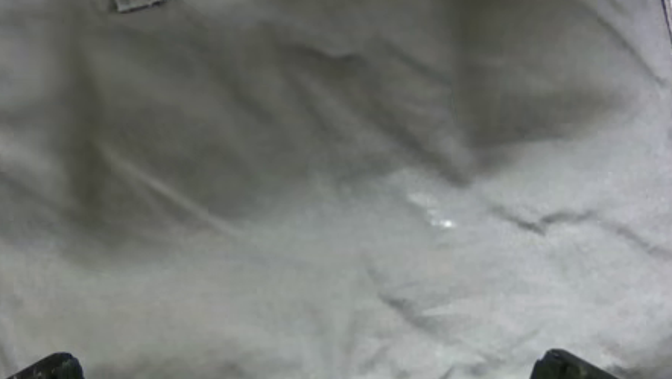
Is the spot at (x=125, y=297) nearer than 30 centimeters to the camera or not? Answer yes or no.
yes
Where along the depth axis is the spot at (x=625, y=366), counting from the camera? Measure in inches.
Estimated at 8 inches.
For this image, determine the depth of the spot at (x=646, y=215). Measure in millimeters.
It's roughly 173 millimeters from the lens.
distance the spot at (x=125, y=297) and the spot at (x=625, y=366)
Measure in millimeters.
Looks like 187 millimeters.
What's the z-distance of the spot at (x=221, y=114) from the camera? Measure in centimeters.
14 centimeters, roughly.
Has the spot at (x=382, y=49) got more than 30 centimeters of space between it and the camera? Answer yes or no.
no
